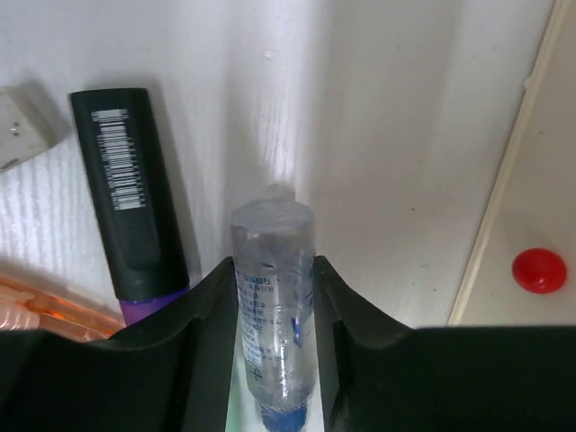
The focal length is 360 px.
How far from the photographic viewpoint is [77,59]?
11.2 centimetres

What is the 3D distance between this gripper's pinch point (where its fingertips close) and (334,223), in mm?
32

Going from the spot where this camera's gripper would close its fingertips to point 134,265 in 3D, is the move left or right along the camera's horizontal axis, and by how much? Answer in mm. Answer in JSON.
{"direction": "left", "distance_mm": 51}

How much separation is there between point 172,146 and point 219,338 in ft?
0.230

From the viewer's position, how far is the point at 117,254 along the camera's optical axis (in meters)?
0.125

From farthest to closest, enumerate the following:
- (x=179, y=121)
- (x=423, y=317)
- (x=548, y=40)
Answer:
(x=423, y=317), (x=548, y=40), (x=179, y=121)

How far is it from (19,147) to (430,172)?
0.157 meters

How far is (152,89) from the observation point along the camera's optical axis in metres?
0.121

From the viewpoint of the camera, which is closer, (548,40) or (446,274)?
(548,40)

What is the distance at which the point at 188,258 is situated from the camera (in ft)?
0.481

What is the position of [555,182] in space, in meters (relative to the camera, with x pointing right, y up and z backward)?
(0.110, 0.015, -0.145)

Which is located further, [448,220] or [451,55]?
[448,220]

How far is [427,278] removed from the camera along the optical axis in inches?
7.32

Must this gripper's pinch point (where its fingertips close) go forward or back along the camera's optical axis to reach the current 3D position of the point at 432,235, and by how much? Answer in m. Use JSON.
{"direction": "forward", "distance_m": 0.027}

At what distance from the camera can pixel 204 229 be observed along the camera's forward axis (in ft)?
0.472

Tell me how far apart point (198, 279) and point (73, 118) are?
7.6 centimetres

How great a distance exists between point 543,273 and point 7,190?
203 millimetres

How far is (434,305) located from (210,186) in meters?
0.138

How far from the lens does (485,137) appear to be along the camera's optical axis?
0.163m

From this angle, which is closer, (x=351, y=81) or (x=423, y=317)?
(x=351, y=81)

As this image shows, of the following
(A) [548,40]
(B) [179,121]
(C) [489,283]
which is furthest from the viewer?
(C) [489,283]

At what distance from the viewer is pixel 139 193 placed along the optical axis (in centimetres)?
12.0

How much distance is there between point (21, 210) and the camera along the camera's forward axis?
0.124 m

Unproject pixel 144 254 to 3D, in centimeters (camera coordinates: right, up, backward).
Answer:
(-5.2, -1.3, -12.7)

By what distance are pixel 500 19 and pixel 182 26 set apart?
4.96 inches

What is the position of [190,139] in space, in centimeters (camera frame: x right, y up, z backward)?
(-3.6, 2.9, -13.0)

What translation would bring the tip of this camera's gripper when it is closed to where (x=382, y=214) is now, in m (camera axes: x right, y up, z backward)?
(0.048, 0.021, -0.015)
